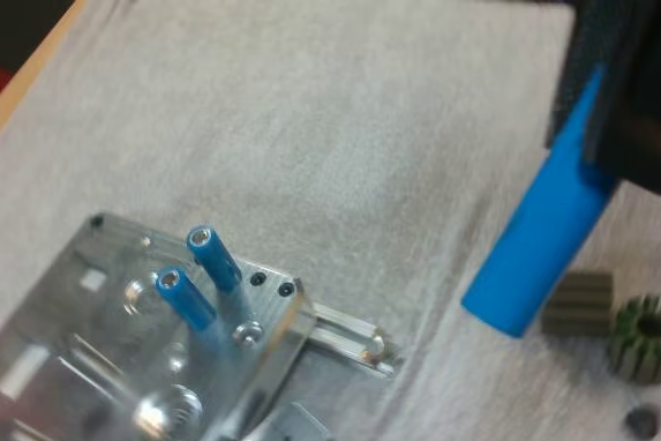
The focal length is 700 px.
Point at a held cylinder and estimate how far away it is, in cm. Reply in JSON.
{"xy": [542, 231], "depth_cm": 16.6}
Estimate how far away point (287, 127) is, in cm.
59.2
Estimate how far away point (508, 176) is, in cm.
51.8
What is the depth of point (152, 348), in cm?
43.6
